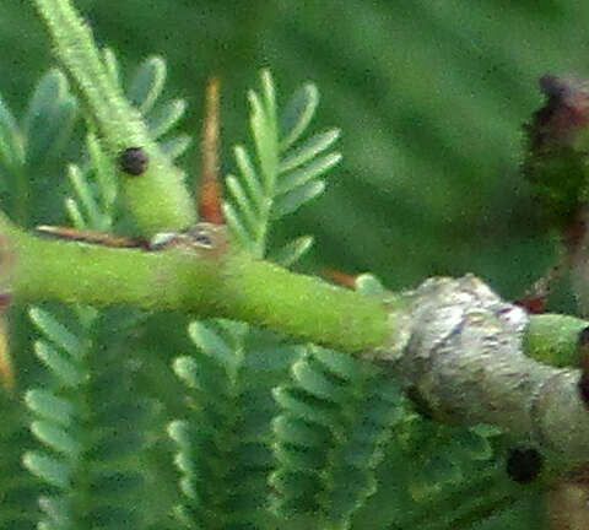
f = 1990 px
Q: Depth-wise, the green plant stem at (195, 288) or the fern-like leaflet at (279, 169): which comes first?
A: the green plant stem
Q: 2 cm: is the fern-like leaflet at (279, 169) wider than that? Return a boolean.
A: false
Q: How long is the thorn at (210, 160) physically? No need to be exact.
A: 1 cm
